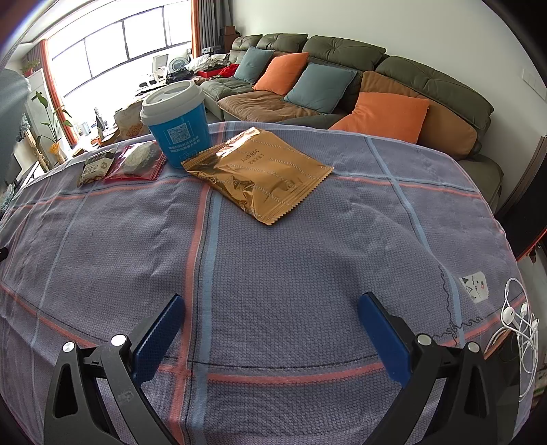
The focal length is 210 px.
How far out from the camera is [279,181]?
6.10 inches

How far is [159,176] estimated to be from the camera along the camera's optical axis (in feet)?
0.587

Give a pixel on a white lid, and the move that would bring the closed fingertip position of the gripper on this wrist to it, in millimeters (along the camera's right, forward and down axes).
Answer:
(172,100), offset (-77, -2, -142)

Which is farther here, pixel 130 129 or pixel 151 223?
pixel 130 129

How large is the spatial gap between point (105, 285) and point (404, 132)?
0.993 metres

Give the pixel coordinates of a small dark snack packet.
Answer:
(96,168)

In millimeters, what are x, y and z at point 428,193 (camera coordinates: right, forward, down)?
(159, 163, -42)

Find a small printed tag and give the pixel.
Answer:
(475,284)

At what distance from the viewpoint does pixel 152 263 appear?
12.3 centimetres

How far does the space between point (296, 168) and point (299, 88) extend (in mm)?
1277

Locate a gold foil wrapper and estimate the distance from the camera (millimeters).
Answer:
(260,175), 156 millimeters

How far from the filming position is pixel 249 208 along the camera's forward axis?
14.4 cm

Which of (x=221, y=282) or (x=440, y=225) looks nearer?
(x=221, y=282)

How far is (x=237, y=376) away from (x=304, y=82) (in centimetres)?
142.8

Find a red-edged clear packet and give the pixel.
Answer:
(137,163)

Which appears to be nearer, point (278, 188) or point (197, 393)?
point (197, 393)

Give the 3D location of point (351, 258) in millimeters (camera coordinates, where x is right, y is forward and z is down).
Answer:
(51, 124, 14)

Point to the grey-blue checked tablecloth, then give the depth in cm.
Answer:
(274, 274), 12.0 cm

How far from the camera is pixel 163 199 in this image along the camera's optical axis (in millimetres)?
157

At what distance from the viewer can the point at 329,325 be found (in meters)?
0.101

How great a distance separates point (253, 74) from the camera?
4.785 feet

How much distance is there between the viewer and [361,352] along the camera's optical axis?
91mm

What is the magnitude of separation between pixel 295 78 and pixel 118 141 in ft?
3.888
